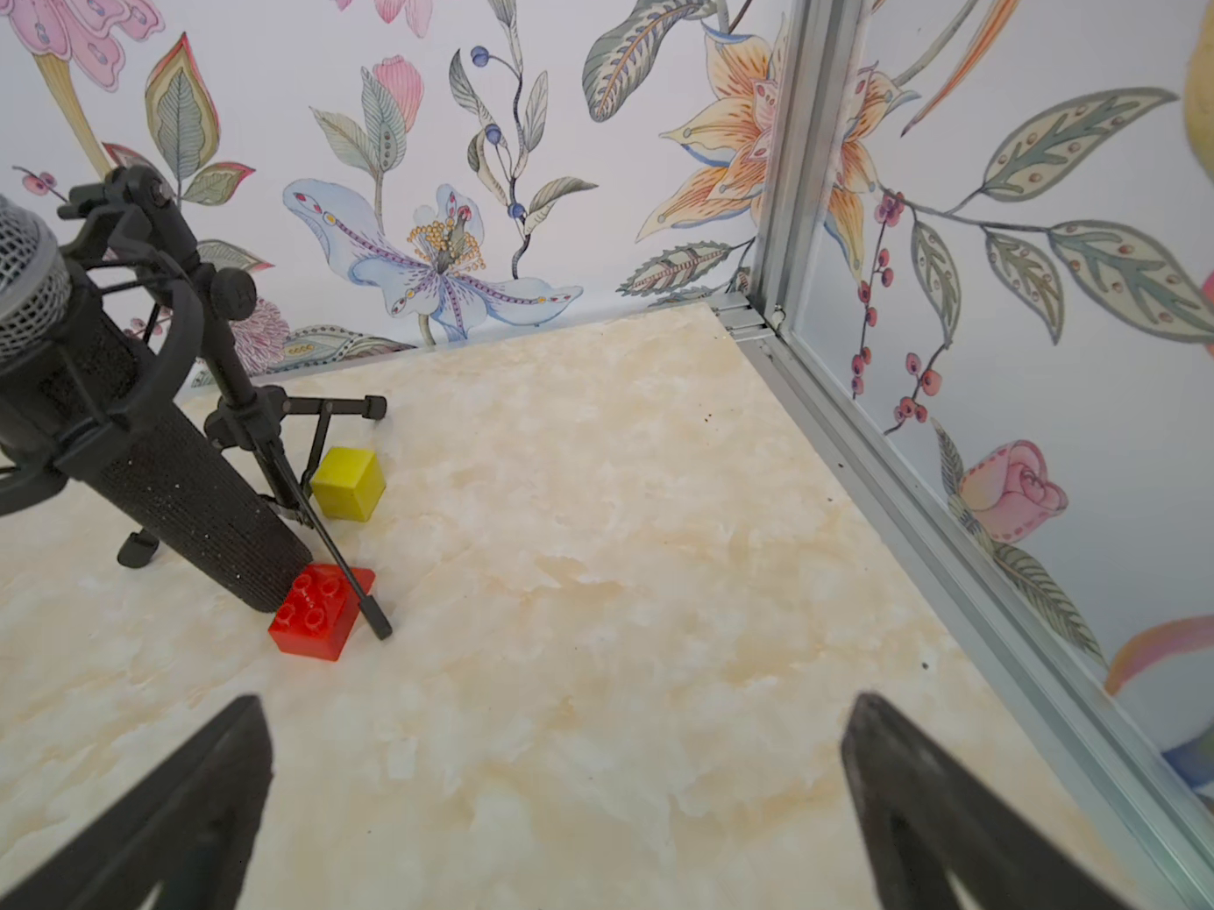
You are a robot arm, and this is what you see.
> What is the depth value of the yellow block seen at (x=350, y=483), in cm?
34.1
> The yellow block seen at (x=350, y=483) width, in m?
0.041
